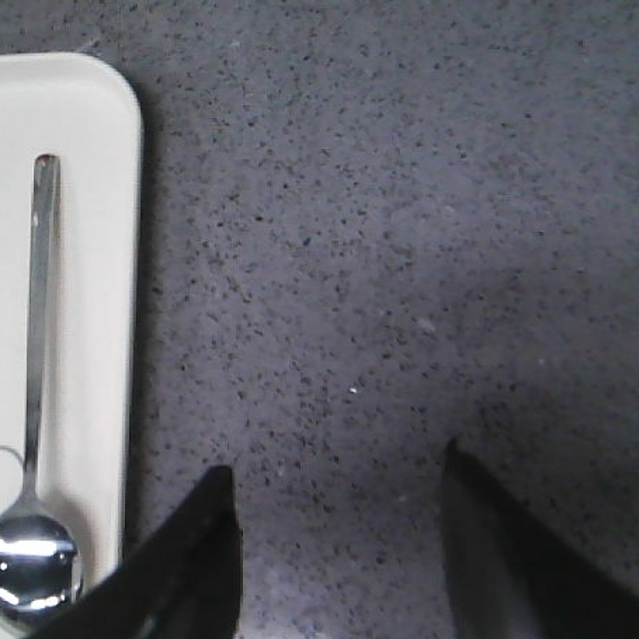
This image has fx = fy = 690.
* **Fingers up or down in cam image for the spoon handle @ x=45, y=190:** up
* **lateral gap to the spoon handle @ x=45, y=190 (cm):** 11.8 to the left
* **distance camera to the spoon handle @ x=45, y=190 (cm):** 28.1
